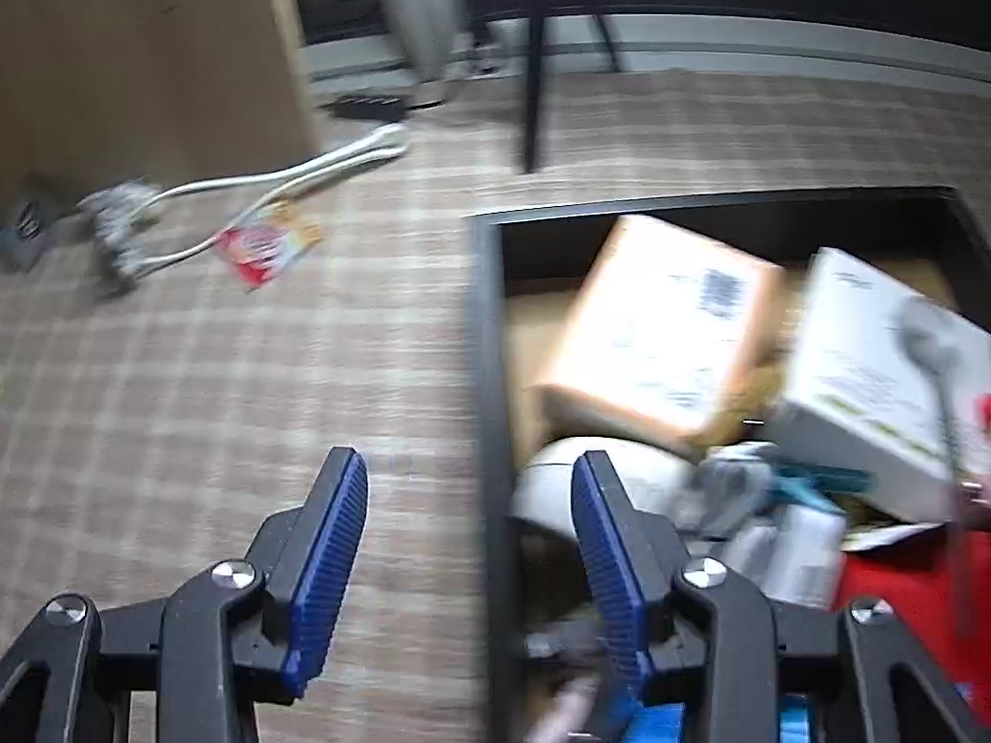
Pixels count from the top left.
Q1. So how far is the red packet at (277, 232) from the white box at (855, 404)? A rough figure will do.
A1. About 36 centimetres, straight-line.

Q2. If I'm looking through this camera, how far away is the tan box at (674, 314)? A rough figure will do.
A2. Estimated at 25 centimetres.

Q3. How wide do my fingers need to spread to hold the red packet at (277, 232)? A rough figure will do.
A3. My estimate is 6 centimetres.

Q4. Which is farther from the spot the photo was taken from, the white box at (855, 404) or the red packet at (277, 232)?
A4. I'd go with the red packet.

